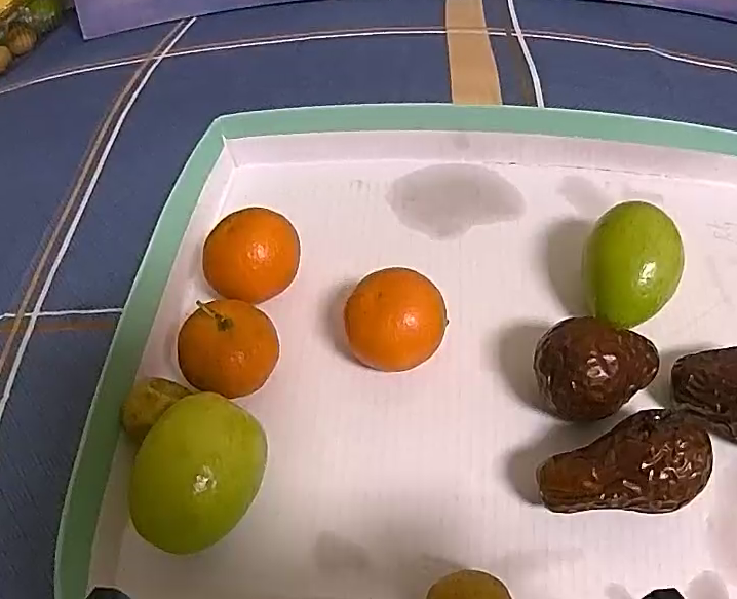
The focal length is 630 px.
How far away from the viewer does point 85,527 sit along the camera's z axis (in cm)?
17.5

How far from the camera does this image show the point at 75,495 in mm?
175

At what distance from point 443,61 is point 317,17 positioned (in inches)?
4.61

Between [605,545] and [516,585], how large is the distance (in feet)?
0.103

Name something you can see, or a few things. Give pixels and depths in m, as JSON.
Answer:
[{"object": "smaller green fruit", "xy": [633, 261], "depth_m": 0.208}, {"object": "large green fruit", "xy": [197, 475], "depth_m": 0.168}]

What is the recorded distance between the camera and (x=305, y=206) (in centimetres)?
28.3

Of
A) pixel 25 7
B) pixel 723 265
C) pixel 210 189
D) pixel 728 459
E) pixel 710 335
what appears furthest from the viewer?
pixel 25 7

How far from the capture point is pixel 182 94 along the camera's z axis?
1.184 feet

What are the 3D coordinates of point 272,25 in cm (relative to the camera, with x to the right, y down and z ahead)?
(-6.7, -19.7, 41.4)

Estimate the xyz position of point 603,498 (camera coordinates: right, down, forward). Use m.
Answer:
(0.068, 0.056, 0.167)

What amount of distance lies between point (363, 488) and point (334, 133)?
170 mm

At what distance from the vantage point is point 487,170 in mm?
288

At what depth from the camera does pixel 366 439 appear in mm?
207

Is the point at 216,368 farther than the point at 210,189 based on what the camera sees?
No

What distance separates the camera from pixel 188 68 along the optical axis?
1.258 feet

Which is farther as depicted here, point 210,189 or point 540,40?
point 540,40

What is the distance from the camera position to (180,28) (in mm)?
438

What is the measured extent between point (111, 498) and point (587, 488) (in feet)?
0.498
